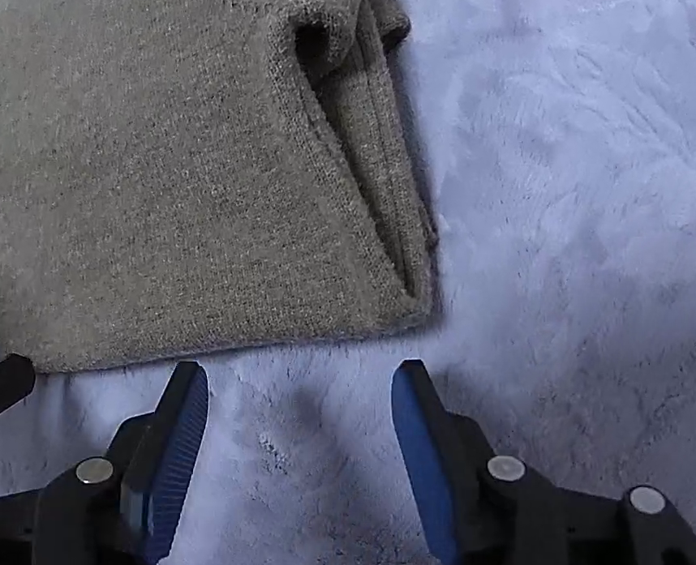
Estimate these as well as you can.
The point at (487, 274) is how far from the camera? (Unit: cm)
I'd say 13.5 cm.
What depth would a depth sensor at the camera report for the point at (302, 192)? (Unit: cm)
Maybe 14.1 cm.
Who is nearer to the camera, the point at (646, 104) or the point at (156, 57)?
The point at (646, 104) sits closer.
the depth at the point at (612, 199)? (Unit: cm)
Close to 12.2 cm.
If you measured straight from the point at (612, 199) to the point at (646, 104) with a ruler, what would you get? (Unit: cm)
That's roughly 3.1 cm.
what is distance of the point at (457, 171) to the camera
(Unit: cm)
That's 14.1 cm.
